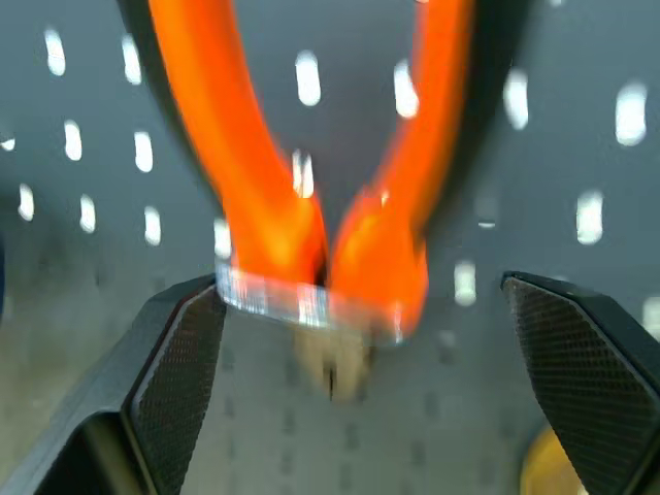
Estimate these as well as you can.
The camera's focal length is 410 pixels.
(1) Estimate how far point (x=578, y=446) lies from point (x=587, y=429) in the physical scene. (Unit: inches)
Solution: 0.2 inches
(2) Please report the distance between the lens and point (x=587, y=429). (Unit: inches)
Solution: 2.8 inches
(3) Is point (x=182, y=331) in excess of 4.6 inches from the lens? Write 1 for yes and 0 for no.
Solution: 0
